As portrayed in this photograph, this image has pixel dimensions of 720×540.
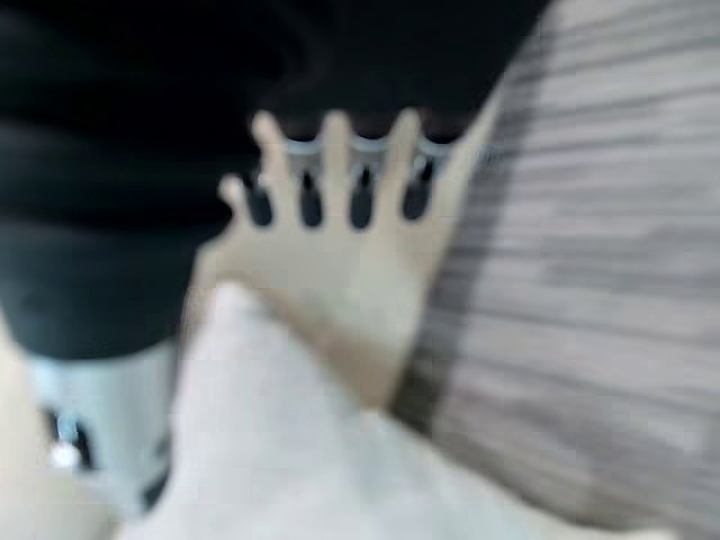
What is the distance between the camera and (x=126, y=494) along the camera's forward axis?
16.1cm

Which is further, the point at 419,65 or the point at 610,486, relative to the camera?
the point at 610,486

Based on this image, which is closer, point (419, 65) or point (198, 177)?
point (419, 65)

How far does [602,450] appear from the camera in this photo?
352 mm

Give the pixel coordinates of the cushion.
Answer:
(293,449)

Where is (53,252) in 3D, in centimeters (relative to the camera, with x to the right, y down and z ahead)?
(-7.2, -0.9, 8.9)

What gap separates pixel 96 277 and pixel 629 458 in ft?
1.464

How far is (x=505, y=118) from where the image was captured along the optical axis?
2.143 feet

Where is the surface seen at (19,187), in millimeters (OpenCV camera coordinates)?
(-71, -22, 78)

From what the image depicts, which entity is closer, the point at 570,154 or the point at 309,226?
the point at 309,226

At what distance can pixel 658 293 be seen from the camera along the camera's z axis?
0.385 m

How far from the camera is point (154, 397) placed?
14.4 cm

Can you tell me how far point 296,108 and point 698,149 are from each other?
57.4 centimetres

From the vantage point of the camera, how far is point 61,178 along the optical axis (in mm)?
78

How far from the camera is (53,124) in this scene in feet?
0.229

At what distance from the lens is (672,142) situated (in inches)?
17.71

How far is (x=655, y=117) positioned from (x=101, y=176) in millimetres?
653

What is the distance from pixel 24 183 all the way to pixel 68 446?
11.7 cm
